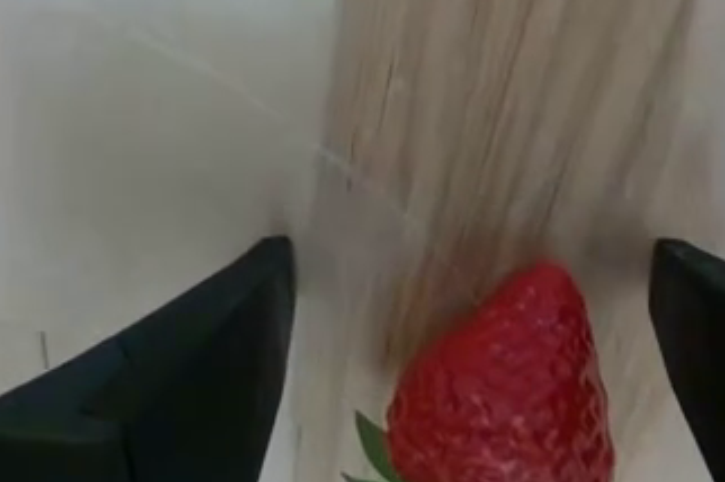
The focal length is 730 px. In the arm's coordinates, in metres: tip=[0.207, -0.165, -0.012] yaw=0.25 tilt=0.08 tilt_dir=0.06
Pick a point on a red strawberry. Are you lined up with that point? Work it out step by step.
Red strawberry: pixel (505, 402)
Going straight down, the gripper lands at: (466, 277)
Gap right in the picture ≈ 0.003 m
Gap up in the picture ≈ -0.011 m
Picture right, in the arm's axes = (cos(yaw), sin(yaw)) = (cos(0.25), sin(0.25)) = (0.969, 0.247)
Picture up, in the arm's axes = (-sin(yaw), cos(yaw)) = (-0.247, 0.969)
Move = gap right × picture right + gap up × picture up = 0.003 × (0.969, 0.247) + (-0.011) × (-0.247, 0.969) = (0.006, -0.010) m
Target = tip + move = (0.207, -0.165) + (0.006, -0.010) = (0.213, -0.175) m
Length of the move = √(0.006² + (-0.010)²) = 0.012 m
Lined up (within 0.02 m)? 0.012 < 0.02, so yes
